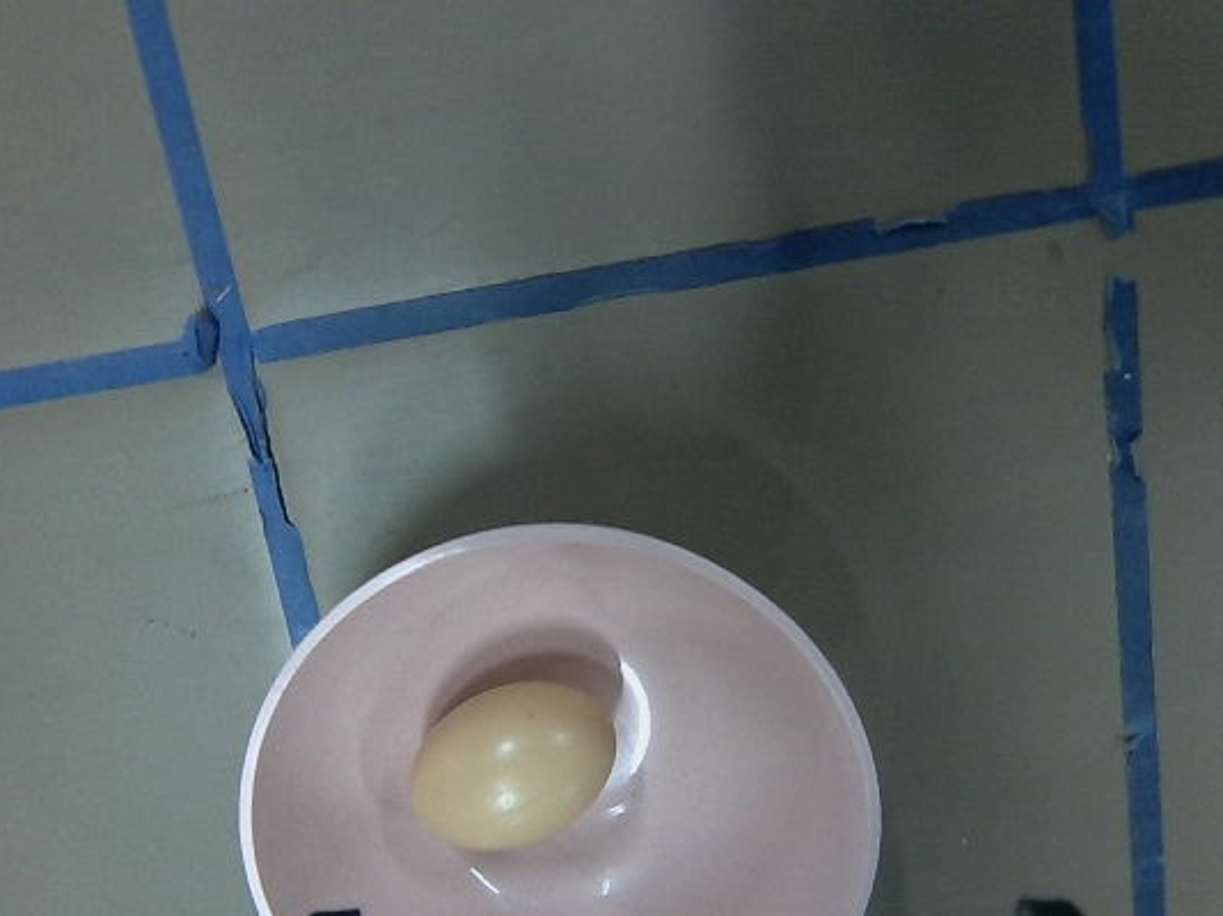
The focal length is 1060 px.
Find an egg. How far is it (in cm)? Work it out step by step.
Location: (511, 768)
Edges: (415, 767), (610, 767)
Span in pixels = 610 − 415 = 195 px
Real span ≈ 5.2 cm
Depth = focal length × real span / span in pixels = 1060 × 5.2 / 195 = 28.3 cm
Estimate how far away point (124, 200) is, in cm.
27.9
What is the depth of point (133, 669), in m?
0.311
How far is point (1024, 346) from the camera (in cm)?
29.1
